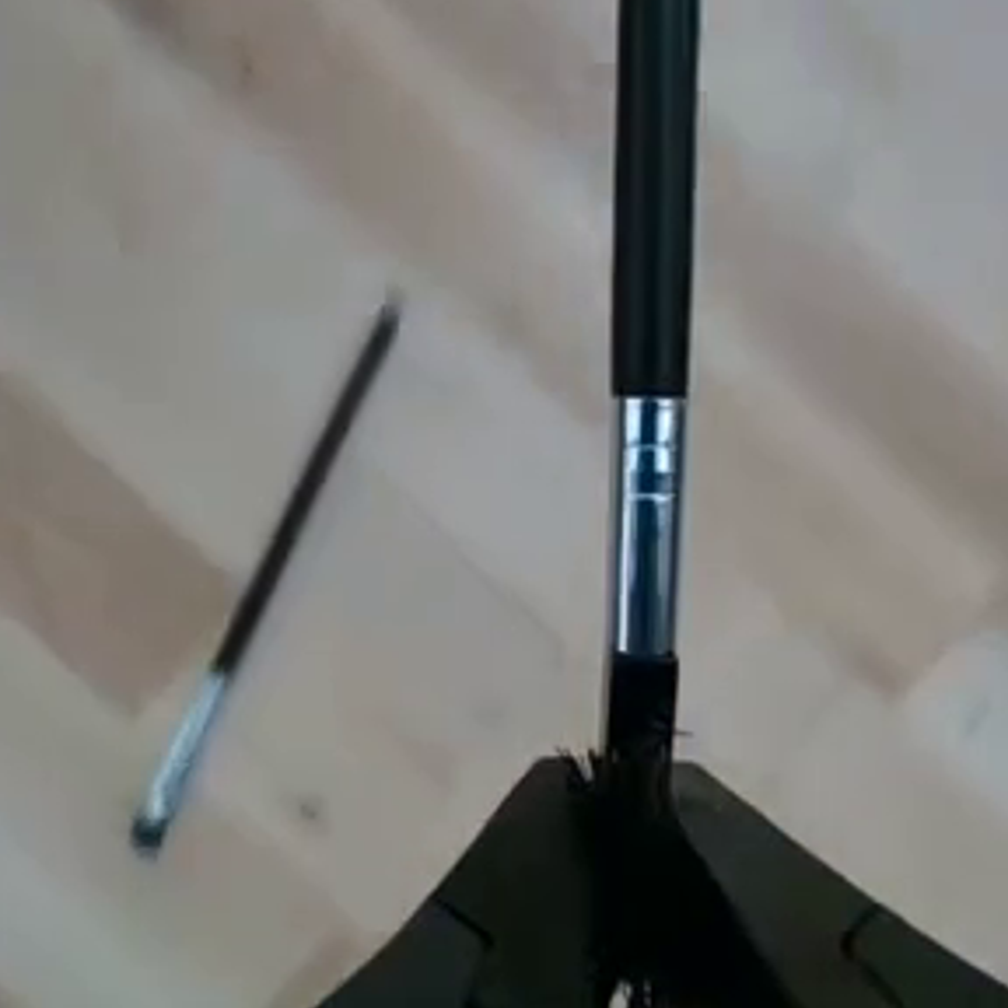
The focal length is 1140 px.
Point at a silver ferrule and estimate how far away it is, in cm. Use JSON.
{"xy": [645, 463], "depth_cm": 9.5}
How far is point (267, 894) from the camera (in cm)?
29.8
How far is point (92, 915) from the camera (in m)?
0.297
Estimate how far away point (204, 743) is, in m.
0.296
